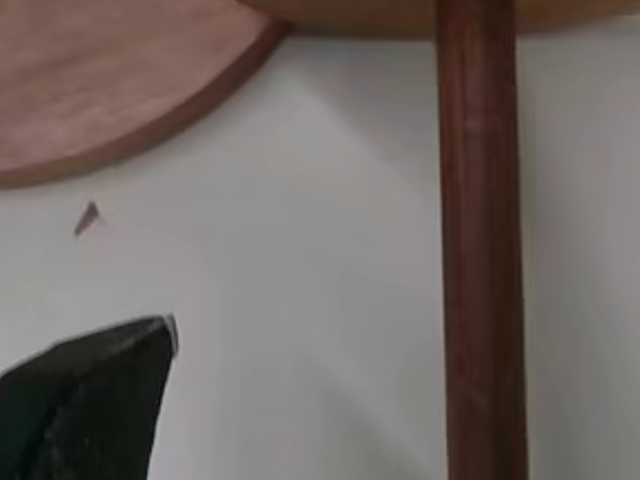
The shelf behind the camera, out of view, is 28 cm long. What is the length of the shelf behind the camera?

28 cm

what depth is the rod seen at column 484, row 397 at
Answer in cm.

11.5 centimetres

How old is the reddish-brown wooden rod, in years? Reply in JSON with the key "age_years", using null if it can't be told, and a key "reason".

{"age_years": null, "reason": "The photo does not show how old the rod is."}

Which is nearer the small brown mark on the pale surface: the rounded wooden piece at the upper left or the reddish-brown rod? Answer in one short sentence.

The rounded wooden piece at the upper left is nearer the small brown mark.

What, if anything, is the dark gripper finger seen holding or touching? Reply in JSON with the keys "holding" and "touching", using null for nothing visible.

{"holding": null, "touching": null}

